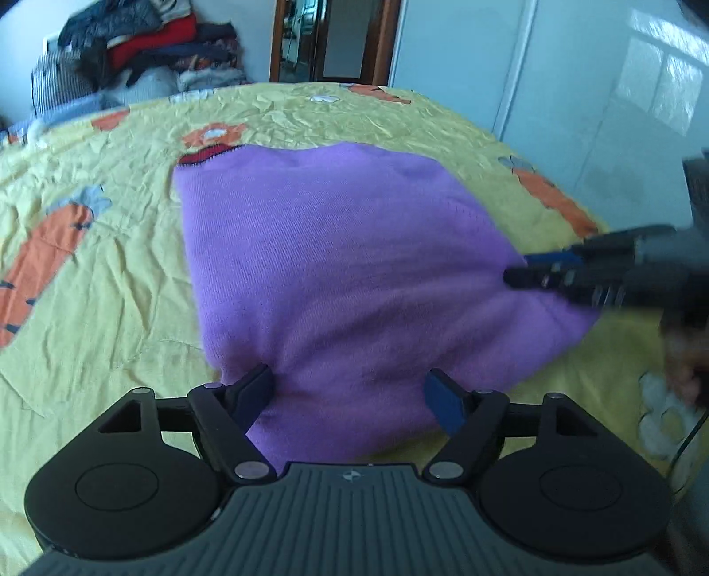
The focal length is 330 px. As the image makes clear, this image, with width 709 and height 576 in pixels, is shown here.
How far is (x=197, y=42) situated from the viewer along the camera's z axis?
135.9cm

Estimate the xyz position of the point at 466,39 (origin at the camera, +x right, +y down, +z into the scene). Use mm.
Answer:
(379, -850, 793)

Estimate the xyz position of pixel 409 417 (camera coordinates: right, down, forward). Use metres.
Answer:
(0.025, 0.051, 0.134)

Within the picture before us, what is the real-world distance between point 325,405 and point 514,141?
0.899 m

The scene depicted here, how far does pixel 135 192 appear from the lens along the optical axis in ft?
0.889

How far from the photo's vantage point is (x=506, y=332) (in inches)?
6.76

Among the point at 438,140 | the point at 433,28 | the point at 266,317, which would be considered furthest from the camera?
the point at 433,28

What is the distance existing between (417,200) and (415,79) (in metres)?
1.239

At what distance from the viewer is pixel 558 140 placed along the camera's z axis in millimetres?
615

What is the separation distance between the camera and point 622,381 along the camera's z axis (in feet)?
0.591

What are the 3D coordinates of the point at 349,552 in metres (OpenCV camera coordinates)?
(0.000, 0.040, 0.040)

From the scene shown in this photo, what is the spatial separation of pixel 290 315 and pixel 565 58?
860mm

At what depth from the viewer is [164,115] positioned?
0.463 meters

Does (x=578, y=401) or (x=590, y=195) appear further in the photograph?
(x=590, y=195)

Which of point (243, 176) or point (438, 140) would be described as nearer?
point (243, 176)

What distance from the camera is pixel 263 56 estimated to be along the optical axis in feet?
6.118

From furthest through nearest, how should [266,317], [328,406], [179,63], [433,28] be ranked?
[179,63]
[433,28]
[266,317]
[328,406]

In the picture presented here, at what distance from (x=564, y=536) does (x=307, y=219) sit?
0.633ft

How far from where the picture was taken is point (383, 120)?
1.598 feet

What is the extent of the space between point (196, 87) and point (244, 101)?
151.4cm

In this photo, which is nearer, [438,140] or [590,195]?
[438,140]

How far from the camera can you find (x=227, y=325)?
0.151 m

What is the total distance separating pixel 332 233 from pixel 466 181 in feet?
0.800
